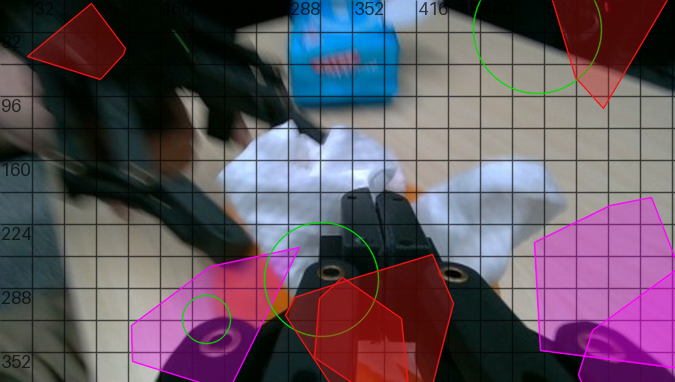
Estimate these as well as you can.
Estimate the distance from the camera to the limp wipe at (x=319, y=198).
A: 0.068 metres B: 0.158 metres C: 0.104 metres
C
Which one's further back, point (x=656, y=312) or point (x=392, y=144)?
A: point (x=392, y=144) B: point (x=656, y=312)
A
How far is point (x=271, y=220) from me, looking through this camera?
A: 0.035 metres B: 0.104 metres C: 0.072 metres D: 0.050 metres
B
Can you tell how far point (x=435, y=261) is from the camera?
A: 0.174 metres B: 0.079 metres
B
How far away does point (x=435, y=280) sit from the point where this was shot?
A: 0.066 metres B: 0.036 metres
A
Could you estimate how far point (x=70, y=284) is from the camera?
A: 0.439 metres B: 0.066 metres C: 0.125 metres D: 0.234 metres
D
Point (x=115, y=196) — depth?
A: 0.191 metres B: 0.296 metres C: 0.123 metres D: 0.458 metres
C
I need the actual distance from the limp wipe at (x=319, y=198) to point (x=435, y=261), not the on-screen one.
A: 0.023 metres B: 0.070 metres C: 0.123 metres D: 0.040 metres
D
